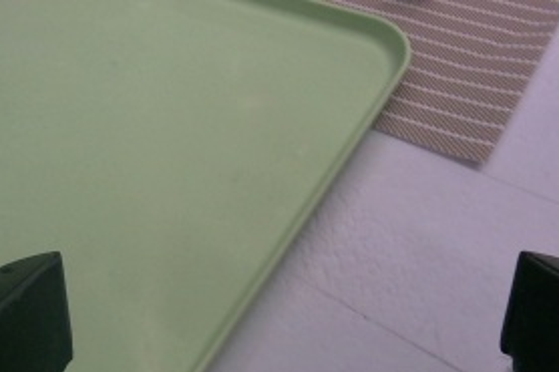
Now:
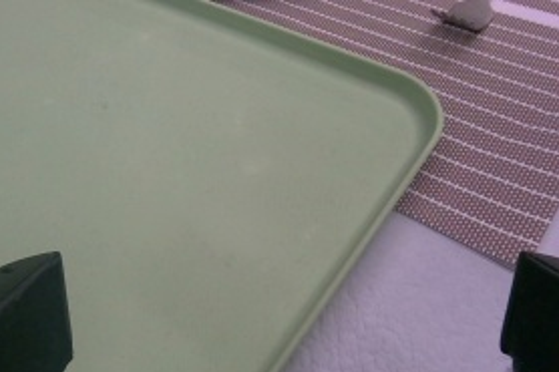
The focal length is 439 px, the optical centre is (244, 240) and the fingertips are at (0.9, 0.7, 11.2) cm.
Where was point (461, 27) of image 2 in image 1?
out of view
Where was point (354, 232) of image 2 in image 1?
[339, 147]
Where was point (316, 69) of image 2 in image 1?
[300, 22]
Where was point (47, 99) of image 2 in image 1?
[60, 61]
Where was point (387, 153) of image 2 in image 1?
[363, 85]
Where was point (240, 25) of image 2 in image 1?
out of view
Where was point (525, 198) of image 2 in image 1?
[482, 110]
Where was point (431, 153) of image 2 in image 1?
[401, 82]
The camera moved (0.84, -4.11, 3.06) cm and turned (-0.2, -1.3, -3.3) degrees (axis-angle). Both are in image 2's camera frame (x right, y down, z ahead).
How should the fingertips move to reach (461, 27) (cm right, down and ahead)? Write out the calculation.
Same point in image 1: out of view, so can't triangulate
Depth by eye: about 24.7 cm
Right of the camera: about 12.3 cm
Down from the camera: about -12.2 cm
Offset = (right, down, depth) - fingertips = (12.3, -12.2, 24.7) - (0.9, 0.7, 11.2) = (11.4, -12.9, 13.5) cm
Would the fingertips close on that exact spot? no
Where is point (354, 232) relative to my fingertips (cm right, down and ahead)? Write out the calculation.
Same point in image 1: (339, 147)
Lens distortion: small
Without the rotation = (339, 147) rotated by (0.2, 1.3, 3.3) degrees = (355, 151)
Shift in y = 151 - 232 = -81 px
Pixels from centre = 151 - 240 = -89 px
Depth = (focal length * move down - pixels from centre * move ahead) / shift = (439 * (-4.11) - (-89) * 3.06) / (-81) = (-1804.29 - (-272.34)) / (-81) = -1531.95 / (-81) = 18.9 cm
Right of the camera = (x - centre x) * depth / focal length = (354 - 244) * 18.9 / 439 = 4.7 cm
Down from the camera = (y - centre y) * depth / focal length = (232 - 240) * 18.9 / 439 = -0.3 cm
Offset = (right, down, depth) - fingertips = (4.7, -0.3, 18.9) - (0.9, 0.7, 11.2) = (3.8, -1.0, 7.7) cm
Would the fingertips close on that exact spot? no
